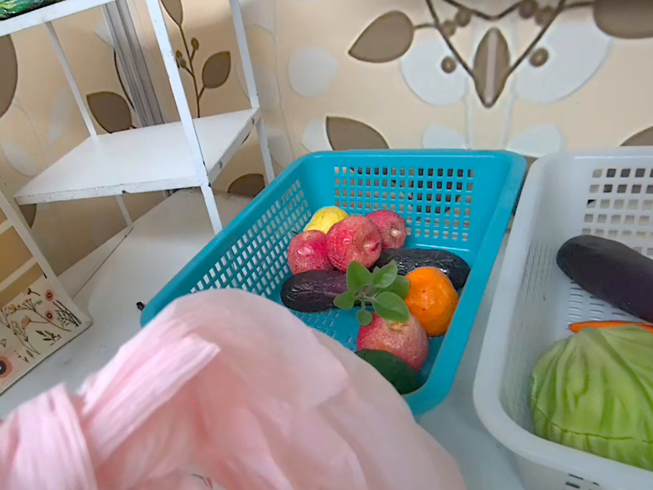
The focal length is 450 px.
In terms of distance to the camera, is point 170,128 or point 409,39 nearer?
point 409,39

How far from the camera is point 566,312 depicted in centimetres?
46.8

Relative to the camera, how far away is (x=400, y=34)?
1.911 feet

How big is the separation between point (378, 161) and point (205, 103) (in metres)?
0.370

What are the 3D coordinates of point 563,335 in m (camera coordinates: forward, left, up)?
(0.441, -0.200, -0.078)

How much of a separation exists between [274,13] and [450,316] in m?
0.453

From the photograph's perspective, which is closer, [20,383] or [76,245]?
[20,383]

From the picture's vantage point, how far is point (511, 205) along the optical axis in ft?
1.452

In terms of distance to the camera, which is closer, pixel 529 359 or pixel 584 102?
pixel 529 359

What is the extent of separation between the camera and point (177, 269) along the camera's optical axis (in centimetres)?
63.7

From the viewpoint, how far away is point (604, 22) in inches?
19.59

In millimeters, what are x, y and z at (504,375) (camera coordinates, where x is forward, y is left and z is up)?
(295, -103, -76)

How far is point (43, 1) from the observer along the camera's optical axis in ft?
1.453

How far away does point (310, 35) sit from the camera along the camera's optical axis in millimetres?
636

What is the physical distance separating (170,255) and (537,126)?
19.48 inches

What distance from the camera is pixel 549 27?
0.518m

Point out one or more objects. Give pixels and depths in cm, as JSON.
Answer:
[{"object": "teal basket", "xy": [411, 158], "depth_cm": 56.5}]

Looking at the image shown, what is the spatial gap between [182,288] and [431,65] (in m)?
0.381
